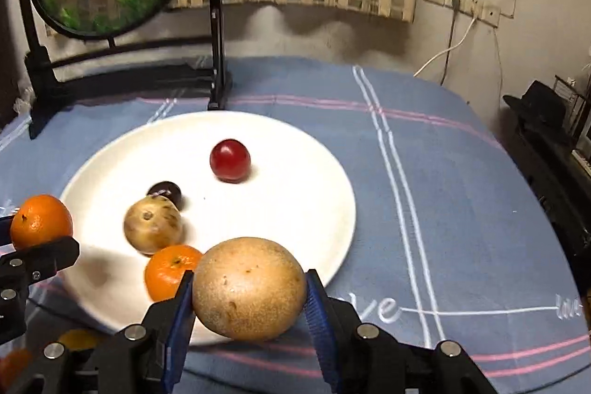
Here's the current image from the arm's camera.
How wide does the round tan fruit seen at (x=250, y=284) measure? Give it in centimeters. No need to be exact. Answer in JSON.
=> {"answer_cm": 4}
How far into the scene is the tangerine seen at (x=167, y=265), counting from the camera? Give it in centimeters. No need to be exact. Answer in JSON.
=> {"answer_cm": 16}
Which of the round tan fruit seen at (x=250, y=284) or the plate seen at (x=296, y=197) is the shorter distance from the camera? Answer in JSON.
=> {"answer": "round tan fruit"}
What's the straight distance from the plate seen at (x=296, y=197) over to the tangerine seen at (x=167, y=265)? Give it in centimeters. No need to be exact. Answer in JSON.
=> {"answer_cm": 13}
